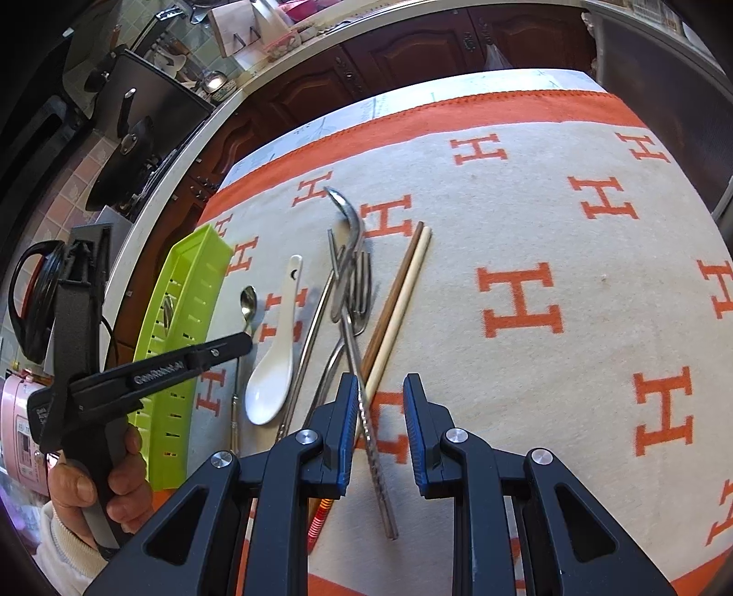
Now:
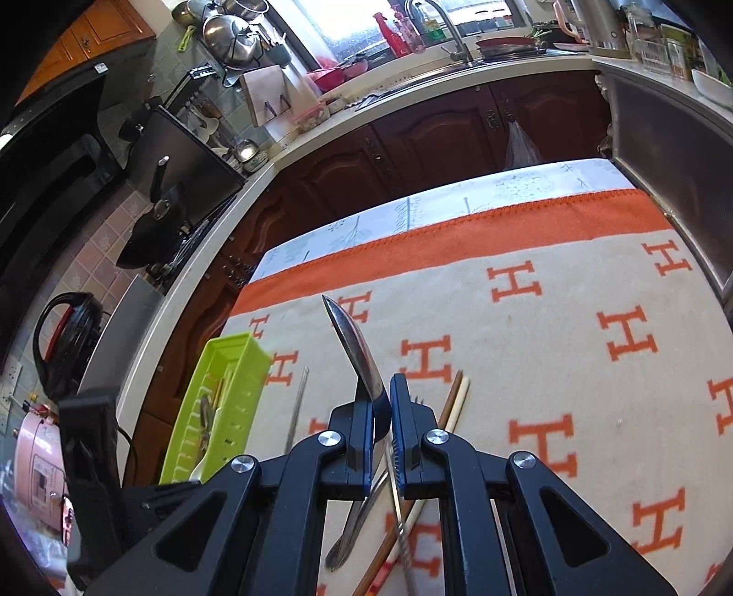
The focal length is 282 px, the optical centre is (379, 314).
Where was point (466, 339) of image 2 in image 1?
[427, 196]
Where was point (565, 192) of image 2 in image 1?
[534, 87]
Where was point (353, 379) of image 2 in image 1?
[312, 246]
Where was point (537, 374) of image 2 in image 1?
[505, 223]
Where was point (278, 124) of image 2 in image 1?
[248, 54]
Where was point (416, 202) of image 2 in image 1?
[382, 99]
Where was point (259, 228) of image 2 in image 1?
[227, 150]
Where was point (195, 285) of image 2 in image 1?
[163, 206]
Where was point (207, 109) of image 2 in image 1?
[174, 47]
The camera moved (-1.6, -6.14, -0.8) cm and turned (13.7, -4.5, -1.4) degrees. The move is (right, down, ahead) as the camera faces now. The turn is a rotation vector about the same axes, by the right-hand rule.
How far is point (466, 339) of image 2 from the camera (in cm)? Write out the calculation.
Same point in image 1: (427, 196)
Lens distortion: too large to triangulate
Depth by eye ≈ 22.6 cm
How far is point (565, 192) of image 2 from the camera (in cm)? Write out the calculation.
Same point in image 1: (534, 87)
Lens distortion: too large to triangulate
Depth by eye ≈ 27.0 cm
